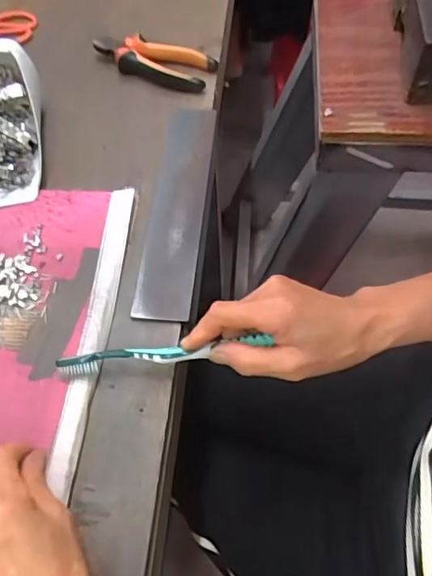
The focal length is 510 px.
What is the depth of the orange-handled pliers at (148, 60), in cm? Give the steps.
Edge pixels: (93, 40), (215, 72)
True size across the view: about 14.9 cm
Size in the image = sqrt((215 - 93)^2 + (72 - 40)^2) = 126 px
Distance = focal length * true size / size in the image = 510 * 14.9 / 126 = 60.3 cm
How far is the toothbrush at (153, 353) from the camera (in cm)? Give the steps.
Edge pixels: (56, 366), (275, 340)
True size across the view: about 16.7 cm
Size in the image = sqrt((275 - 56)^2 + (366 - 340)^2) = 221 px
Distance = focal length * true size / size in the image = 510 * 16.7 / 221 = 38.5 cm
